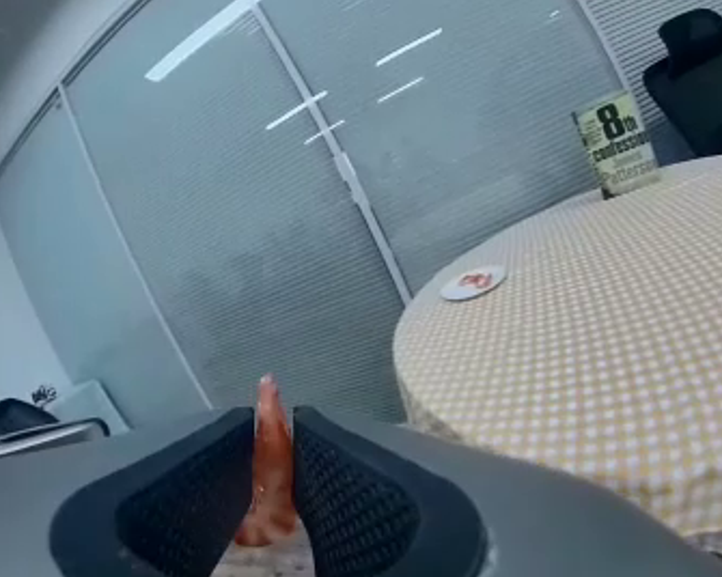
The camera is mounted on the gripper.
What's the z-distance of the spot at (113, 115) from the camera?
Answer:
42.7 inches.
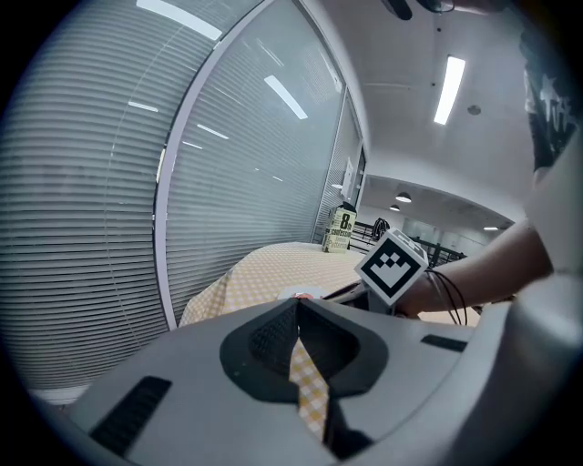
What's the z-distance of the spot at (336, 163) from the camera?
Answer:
49.8 inches.
